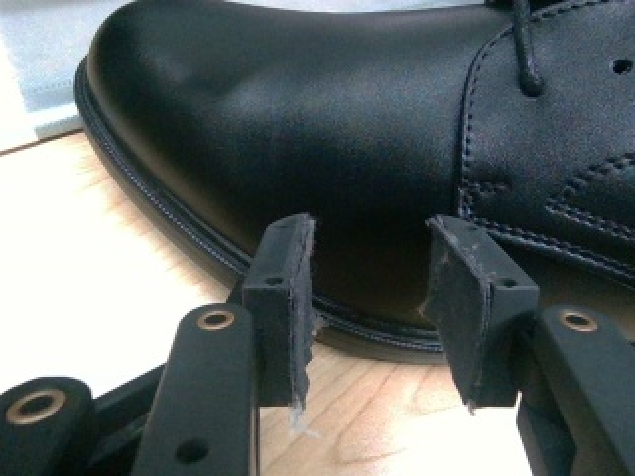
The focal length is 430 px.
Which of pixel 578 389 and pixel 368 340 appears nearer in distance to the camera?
pixel 578 389

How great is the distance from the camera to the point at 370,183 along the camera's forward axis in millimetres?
103

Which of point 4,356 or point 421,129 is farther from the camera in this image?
point 4,356

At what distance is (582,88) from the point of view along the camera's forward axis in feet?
0.31

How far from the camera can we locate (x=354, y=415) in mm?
128

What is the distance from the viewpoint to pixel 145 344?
13.4cm

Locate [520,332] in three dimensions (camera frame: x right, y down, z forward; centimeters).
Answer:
(3.5, 1.6, 7.2)

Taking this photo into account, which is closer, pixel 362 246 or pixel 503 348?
pixel 503 348

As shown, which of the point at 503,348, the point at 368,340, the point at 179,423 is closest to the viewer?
the point at 179,423

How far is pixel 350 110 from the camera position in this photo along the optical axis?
0.10m

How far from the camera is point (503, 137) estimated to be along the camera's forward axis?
0.319 ft

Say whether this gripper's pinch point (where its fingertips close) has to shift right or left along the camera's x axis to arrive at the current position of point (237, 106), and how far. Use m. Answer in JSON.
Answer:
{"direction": "left", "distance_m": 0.035}

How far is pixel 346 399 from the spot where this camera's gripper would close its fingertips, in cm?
5.1

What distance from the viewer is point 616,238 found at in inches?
3.67

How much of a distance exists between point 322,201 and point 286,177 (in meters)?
0.01

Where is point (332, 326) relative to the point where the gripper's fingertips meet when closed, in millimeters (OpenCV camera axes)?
(-9, 22, 6)

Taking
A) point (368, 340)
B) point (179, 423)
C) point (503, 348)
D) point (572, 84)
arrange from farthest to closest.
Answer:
point (368, 340), point (572, 84), point (503, 348), point (179, 423)

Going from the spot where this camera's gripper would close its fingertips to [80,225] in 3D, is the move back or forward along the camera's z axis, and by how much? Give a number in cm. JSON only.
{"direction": "forward", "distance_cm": 4.3}

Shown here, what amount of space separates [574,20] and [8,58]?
0.22m

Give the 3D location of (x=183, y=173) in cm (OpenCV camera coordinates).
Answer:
(-3.7, -1.8, 12.1)

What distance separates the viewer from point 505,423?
0.13 meters

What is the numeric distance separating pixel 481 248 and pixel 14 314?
0.14 meters

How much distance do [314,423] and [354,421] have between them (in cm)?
1.2

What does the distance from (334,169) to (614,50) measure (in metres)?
0.07

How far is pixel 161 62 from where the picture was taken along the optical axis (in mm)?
127

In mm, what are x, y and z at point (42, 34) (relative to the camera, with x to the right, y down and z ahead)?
(-127, -94, 203)

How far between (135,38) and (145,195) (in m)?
0.05
